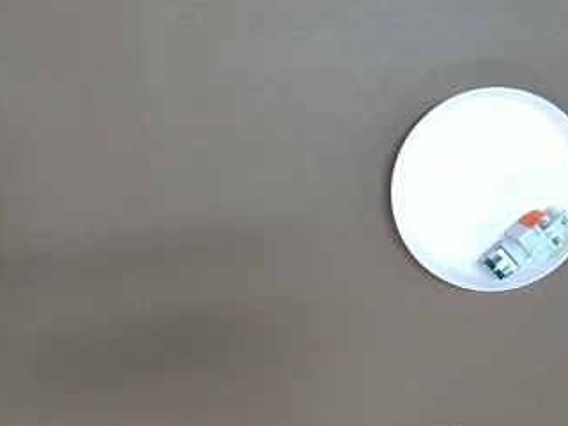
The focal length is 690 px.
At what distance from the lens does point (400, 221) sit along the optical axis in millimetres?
626

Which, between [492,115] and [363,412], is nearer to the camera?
[492,115]

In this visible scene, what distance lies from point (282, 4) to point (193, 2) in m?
0.080

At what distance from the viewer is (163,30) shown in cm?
61.6

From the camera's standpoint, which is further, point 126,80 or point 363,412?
point 363,412

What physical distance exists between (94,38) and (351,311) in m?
0.348

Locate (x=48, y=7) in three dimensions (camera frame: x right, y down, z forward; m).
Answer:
(-0.214, -0.187, 0.612)

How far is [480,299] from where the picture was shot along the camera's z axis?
25.61 inches

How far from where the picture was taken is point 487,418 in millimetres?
666

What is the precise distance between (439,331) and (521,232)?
121 millimetres

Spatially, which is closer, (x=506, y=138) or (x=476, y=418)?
(x=506, y=138)

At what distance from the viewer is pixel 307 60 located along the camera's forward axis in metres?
0.620

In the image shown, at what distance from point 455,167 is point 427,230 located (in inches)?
2.51

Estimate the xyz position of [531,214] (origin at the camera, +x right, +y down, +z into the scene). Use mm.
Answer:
(226, 1, 631)

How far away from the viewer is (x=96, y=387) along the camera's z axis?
660 millimetres

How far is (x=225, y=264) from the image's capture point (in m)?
0.645

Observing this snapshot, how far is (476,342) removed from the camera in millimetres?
656

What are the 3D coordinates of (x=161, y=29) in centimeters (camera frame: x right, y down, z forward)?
(-11.1, -16.7, 61.6)

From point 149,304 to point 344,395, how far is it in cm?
20.5

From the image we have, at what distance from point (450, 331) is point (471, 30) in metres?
0.279

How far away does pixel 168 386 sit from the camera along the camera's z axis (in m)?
0.660
